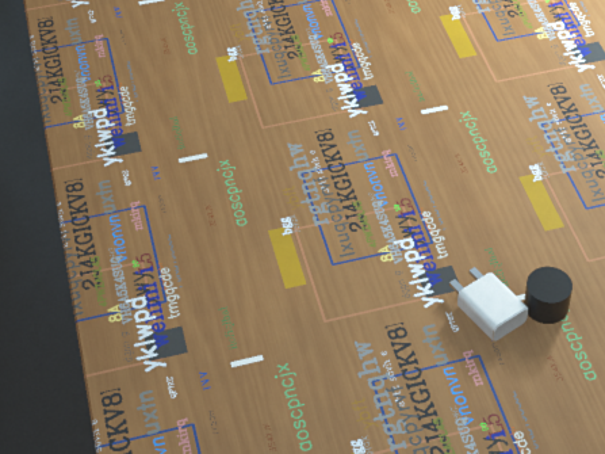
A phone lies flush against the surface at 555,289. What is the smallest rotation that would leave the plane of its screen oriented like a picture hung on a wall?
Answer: around 90°
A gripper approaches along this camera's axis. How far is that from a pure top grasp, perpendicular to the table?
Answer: around 41°
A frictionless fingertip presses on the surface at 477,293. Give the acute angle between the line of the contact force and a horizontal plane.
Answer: around 89°
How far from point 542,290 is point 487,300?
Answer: around 4.6 centimeters
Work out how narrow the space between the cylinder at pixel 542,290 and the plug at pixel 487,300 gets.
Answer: around 0.5 centimeters
